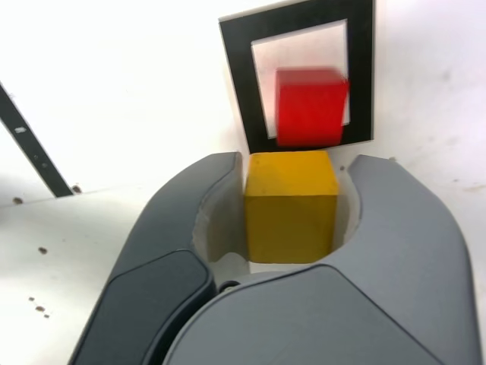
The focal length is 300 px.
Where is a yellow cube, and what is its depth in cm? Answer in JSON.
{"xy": [291, 207], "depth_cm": 11.6}
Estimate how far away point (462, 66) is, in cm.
19.8
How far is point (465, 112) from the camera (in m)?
0.21
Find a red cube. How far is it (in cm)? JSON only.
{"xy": [311, 94], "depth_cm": 17.5}
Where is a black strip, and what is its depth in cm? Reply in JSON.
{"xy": [11, 117], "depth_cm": 23.5}
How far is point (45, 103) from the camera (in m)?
0.23
